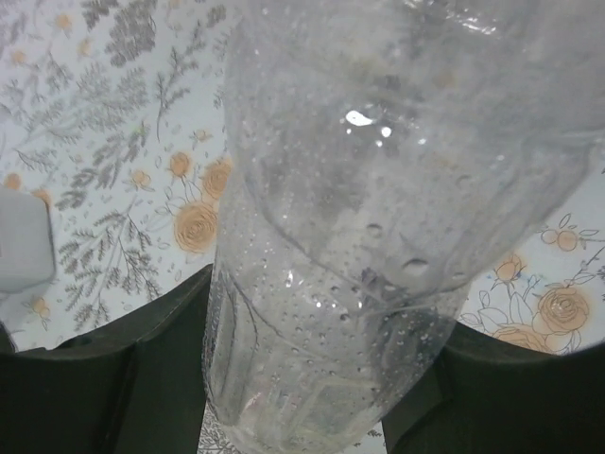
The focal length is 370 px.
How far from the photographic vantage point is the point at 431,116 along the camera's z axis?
261 mm

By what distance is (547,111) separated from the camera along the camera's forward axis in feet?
0.818

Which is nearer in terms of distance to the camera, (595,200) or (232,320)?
(232,320)

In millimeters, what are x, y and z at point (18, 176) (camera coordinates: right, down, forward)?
(-257, -50, 340)

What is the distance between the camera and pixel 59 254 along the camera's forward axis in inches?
12.42

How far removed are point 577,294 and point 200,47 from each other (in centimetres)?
33.4

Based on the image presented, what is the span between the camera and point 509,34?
0.267 metres

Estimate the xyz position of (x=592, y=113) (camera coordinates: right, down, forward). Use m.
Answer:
(0.197, -0.077, 0.243)

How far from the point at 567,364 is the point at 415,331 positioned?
0.040m

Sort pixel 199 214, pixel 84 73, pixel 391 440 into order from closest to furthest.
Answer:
pixel 391 440
pixel 199 214
pixel 84 73

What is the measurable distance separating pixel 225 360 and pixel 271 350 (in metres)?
0.018

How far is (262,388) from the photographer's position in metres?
0.088

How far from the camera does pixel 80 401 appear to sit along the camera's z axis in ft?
0.185

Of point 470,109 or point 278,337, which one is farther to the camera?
point 470,109

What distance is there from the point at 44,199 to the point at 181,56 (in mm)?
176

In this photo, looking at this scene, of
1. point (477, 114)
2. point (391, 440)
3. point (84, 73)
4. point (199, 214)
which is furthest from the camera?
point (84, 73)

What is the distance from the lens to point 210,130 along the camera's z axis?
30.1cm

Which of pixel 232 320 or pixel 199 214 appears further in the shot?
pixel 199 214

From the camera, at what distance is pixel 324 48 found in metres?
0.284

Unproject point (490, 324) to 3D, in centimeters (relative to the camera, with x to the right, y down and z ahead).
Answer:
(12.3, 6.0, 23.2)

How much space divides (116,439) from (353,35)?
29.7 cm

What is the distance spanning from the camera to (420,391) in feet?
0.282

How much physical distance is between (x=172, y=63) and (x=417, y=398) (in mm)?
327
